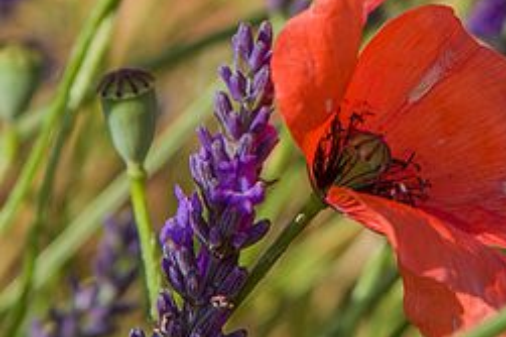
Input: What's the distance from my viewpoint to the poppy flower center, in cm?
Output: 44.2
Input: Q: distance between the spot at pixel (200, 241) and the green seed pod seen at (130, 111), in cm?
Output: 3.3
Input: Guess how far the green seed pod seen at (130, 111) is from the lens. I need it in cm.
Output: 43.5
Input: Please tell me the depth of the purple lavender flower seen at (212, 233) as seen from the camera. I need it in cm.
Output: 40.6
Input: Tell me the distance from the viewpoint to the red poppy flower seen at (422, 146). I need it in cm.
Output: 44.1
